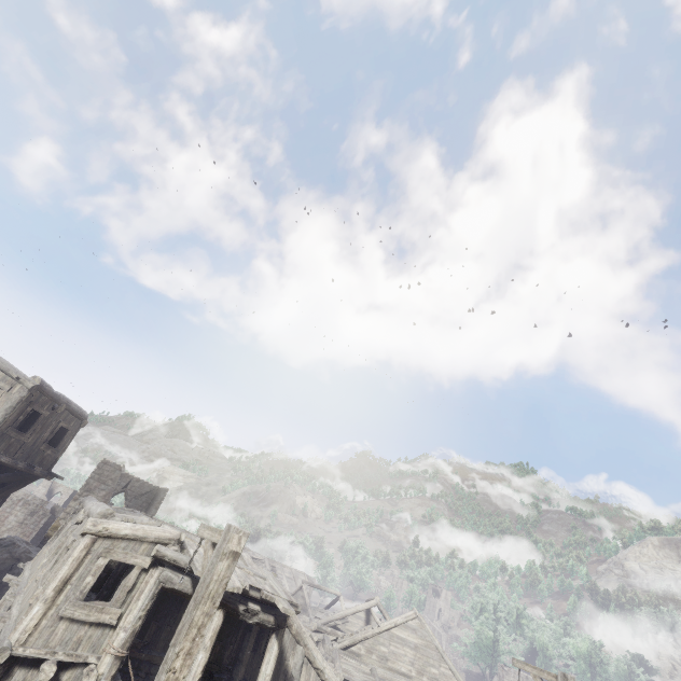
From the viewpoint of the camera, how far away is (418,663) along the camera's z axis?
19454mm

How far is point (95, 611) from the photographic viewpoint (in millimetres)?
8790

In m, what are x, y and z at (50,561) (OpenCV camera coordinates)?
(-9.00, 6.87, 10.69)

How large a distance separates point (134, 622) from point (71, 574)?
2.03 metres

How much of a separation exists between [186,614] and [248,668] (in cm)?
1115

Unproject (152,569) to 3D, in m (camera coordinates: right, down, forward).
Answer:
(-5.29, 6.45, 9.70)

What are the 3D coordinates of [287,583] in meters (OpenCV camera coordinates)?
(-7.38, 33.61, 47.65)

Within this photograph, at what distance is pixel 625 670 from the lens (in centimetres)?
6287

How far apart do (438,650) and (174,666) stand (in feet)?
73.4

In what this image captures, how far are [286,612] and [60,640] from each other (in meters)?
5.61

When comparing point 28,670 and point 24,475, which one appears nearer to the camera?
point 28,670

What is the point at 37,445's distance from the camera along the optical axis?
15.5 metres

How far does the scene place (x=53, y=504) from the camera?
45.4m

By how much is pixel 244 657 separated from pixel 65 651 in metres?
6.17

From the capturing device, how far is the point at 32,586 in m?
10.3

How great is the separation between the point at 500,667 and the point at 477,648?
46.6ft

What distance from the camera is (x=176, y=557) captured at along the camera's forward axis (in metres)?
9.84

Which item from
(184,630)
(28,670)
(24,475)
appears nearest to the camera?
(184,630)

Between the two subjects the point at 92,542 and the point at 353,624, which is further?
the point at 353,624

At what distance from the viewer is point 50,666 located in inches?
307

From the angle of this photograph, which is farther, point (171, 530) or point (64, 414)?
point (64, 414)

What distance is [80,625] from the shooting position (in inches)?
339

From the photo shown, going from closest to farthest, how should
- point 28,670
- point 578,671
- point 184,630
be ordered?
point 184,630 → point 28,670 → point 578,671
